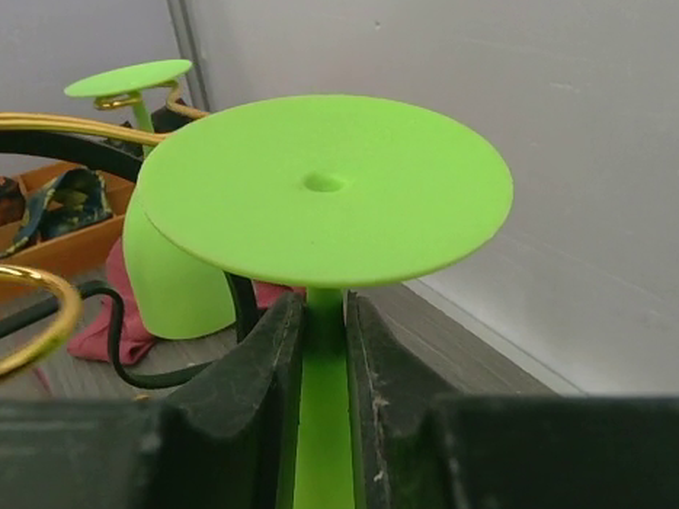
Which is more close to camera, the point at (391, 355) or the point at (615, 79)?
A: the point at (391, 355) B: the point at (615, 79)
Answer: A
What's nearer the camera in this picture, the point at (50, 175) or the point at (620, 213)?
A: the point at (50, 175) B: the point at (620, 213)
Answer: B
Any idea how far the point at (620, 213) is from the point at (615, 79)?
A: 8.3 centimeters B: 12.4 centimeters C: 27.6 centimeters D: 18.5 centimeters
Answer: A
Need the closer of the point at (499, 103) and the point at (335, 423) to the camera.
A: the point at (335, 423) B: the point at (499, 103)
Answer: A
